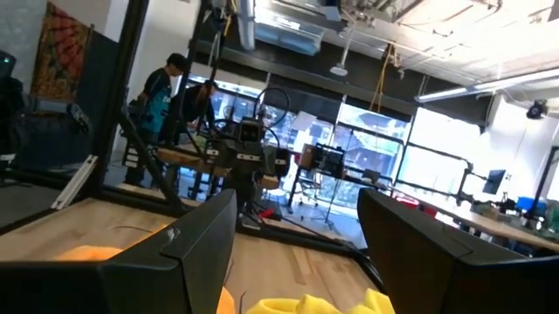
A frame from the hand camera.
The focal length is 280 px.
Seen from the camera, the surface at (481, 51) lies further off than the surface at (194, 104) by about 68 cm.
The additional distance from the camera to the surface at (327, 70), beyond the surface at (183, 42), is 87 cm.
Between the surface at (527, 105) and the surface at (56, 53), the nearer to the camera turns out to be the surface at (56, 53).
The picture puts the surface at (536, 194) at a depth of 385 cm.
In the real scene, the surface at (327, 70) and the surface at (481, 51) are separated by 214 cm, point to point.
